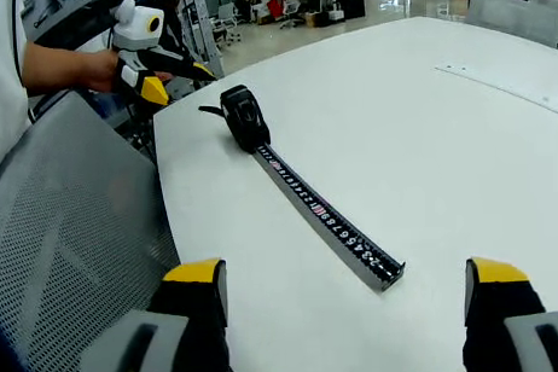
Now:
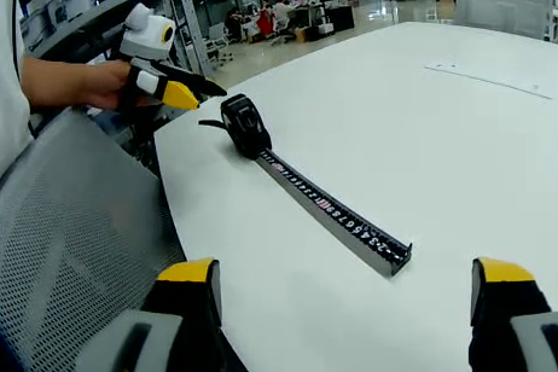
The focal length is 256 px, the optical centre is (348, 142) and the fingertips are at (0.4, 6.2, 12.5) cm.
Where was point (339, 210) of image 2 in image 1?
[335, 218]
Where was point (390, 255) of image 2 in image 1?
[382, 271]
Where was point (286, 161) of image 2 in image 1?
[284, 159]
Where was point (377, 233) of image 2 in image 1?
[371, 247]
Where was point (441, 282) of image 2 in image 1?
[431, 300]
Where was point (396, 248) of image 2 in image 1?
[388, 265]
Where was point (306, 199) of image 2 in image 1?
[301, 203]
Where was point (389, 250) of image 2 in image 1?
[381, 266]
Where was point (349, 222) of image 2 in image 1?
[343, 233]
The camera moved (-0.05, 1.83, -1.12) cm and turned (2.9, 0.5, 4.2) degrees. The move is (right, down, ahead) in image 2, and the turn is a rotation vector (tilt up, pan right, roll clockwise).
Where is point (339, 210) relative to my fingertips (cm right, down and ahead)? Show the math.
Match in image 1: (335, 218)
Lens distortion: small
With the camera's turn undone = (335, 218) rotated by (-2.9, -0.5, -4.2) degrees = (339, 233)
Disparity in y = 233 - 210 = 23 px
Pixels from centre = 233 - 142 = 91 px
Depth = (focal length * move down - pixels from centre * move ahead) / disparity = (256 * 1.83 - 91 * (-1.12)) / 23 = (468.48 - (-101.92)) / 23 = 570.4 / 23 = 24.8 cm
Right of the camera: about -0.8 cm
Down from the camera: about 6.8 cm
Offset = (right, down, depth) - fingertips = (-0.8, 6.8, 24.8) - (0.4, 6.2, 12.5) = (-1.2, 0.6, 12.3) cm
Is that point where the fingertips would close? no
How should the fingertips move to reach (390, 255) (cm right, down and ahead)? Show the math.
Match in image 1: (382, 271)
Lens distortion: too large to triangulate
Estimated depth: about 19.0 cm
Right of the camera: about 3.4 cm
Down from the camera: about 9.1 cm
Offset = (right, down, depth) - fingertips = (3.4, 9.1, 19.0) - (0.4, 6.2, 12.5) = (3.0, 2.9, 6.5) cm
Is that point where the fingertips would close? no
